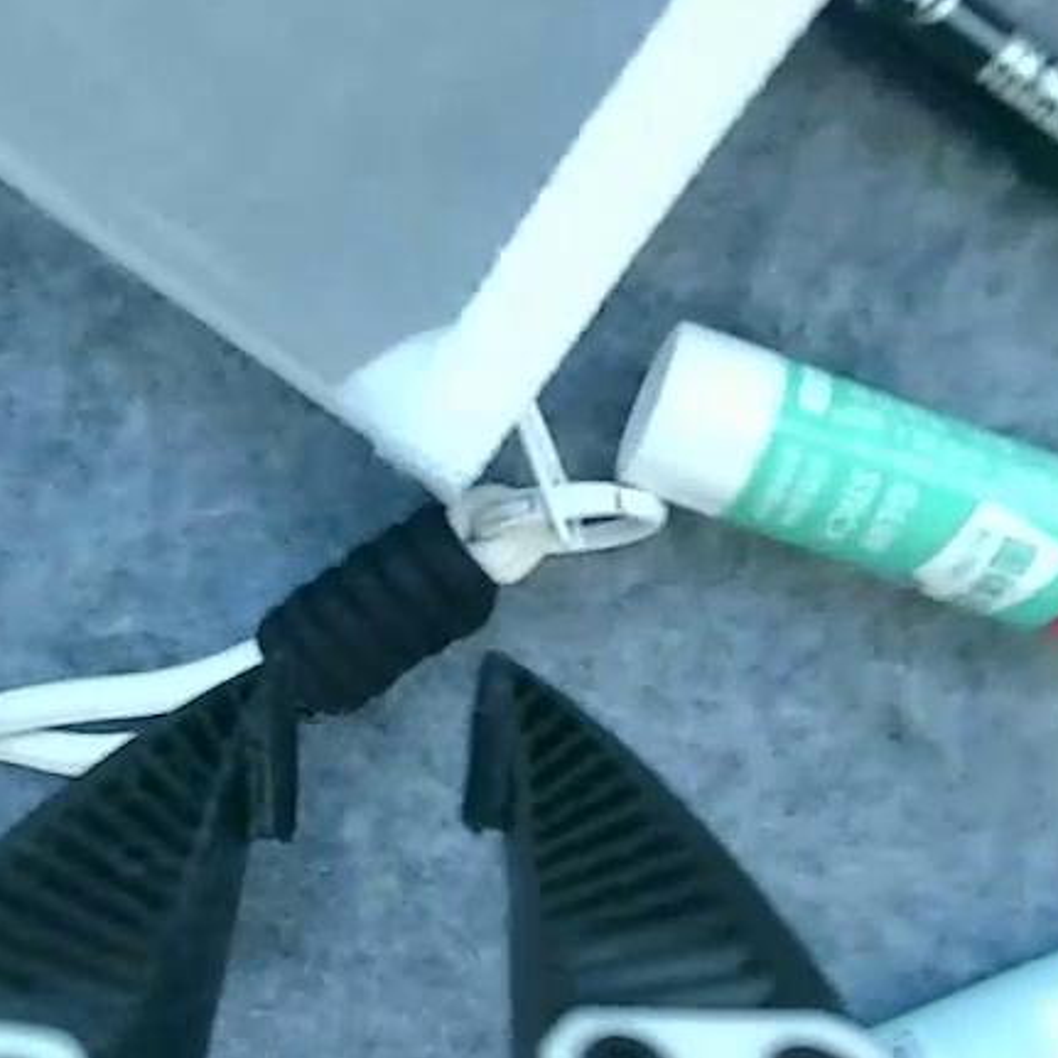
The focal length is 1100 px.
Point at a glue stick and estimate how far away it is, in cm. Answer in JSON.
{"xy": [884, 489], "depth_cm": 12.2}
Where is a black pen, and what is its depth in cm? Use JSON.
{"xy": [1007, 60], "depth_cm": 11.6}
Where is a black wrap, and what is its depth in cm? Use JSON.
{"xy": [379, 607], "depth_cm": 14.1}
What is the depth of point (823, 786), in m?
0.147
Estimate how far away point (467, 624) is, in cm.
14.3
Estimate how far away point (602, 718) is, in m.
0.149
